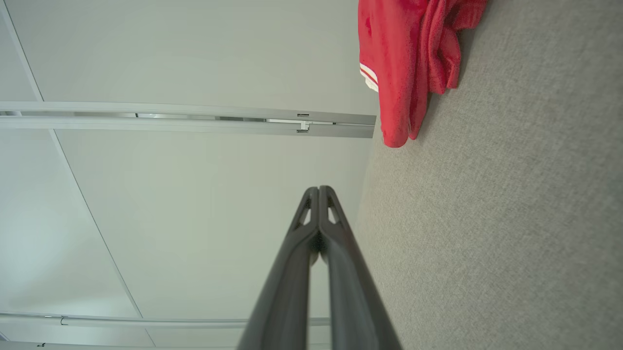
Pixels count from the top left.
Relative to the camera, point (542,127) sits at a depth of 12.0 cm.
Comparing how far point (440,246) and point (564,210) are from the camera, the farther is point (440,246).
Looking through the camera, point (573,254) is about 10.7 cm away.
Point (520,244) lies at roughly 13.2 cm from the camera.
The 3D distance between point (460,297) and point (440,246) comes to 3.8 cm.
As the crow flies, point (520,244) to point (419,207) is 9.4 cm.
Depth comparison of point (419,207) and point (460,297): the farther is point (419,207).
